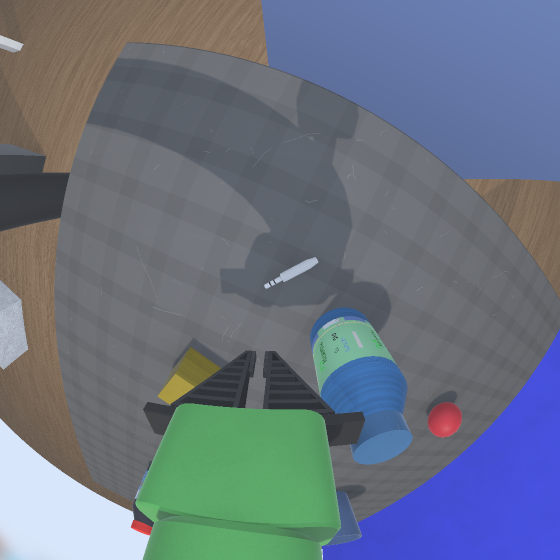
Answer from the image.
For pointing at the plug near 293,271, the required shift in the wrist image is up.
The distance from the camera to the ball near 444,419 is eight inches.
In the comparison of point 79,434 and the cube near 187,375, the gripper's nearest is the cube near 187,375.
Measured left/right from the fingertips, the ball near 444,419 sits seven inches right.
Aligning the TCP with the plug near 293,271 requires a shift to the right.
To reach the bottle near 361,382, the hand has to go right.
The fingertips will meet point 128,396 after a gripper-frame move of six inches left, four inches down and two inches forward.
